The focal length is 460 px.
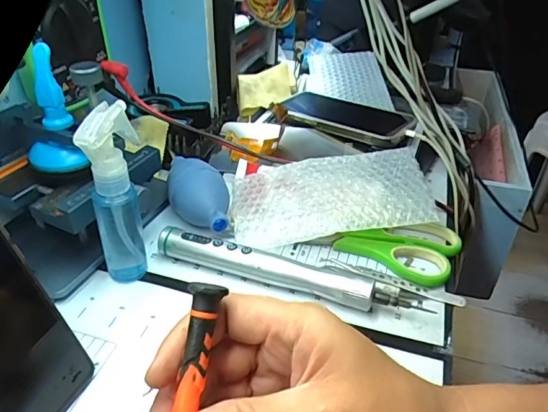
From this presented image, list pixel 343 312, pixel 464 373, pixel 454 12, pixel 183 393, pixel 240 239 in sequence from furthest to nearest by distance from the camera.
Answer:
pixel 464 373 > pixel 454 12 > pixel 240 239 > pixel 343 312 > pixel 183 393

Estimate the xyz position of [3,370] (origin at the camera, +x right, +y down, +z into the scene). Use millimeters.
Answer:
(-167, 101, 282)

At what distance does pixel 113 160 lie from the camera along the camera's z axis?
300mm

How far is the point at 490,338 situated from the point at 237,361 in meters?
1.174

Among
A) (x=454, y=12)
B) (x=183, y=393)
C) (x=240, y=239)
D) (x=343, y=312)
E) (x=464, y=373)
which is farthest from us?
(x=464, y=373)

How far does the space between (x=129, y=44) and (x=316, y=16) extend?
0.335 metres

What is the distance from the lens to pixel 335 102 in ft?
1.765

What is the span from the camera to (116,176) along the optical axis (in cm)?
30.4

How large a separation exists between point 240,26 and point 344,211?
294 millimetres

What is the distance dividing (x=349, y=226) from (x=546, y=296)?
4.111ft

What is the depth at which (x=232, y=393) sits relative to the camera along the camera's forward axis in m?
0.224

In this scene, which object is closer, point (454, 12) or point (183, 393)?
point (183, 393)

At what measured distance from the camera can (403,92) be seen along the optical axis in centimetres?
48.8

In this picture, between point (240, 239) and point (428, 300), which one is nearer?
point (428, 300)

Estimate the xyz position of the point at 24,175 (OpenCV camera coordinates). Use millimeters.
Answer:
(-192, -23, 351)

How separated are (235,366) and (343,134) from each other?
304 mm

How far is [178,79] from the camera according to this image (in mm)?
528

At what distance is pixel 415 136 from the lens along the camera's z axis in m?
0.457

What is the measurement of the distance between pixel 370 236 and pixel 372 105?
0.207 meters

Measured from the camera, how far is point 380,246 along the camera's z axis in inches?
14.84

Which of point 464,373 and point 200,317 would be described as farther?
point 464,373

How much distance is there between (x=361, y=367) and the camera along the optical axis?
20.1 centimetres

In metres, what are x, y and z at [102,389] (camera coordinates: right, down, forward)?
(-0.105, 0.112, 0.279)
